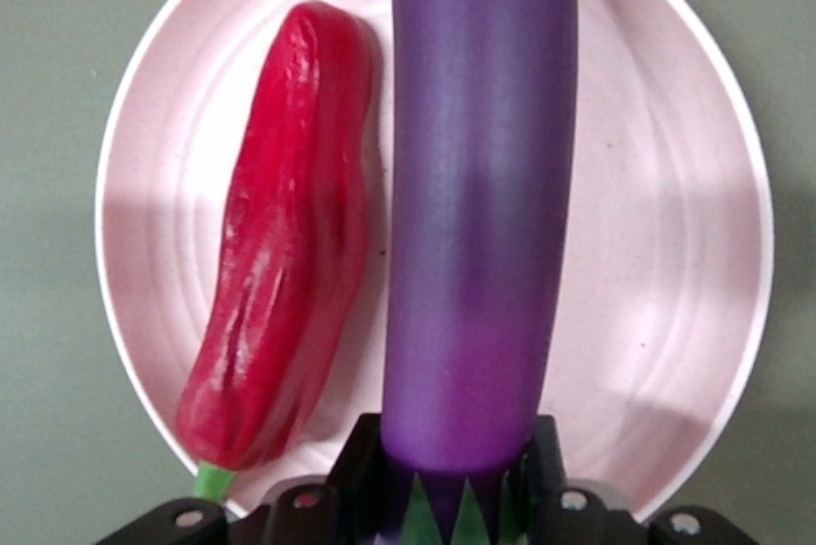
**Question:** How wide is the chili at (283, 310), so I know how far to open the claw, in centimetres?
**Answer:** 3.9 centimetres wide.

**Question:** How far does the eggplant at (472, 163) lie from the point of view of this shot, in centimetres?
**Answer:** Depth: 11.7 centimetres.

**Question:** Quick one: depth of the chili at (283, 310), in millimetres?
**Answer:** Somewhere near 165 millimetres.

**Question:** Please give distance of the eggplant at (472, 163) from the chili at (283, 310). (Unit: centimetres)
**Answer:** Around 7.7 centimetres, point to point.

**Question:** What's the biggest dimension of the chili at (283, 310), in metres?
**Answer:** It measures roughly 0.133 metres.

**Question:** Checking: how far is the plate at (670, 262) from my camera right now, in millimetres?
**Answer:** Depth: 176 millimetres.

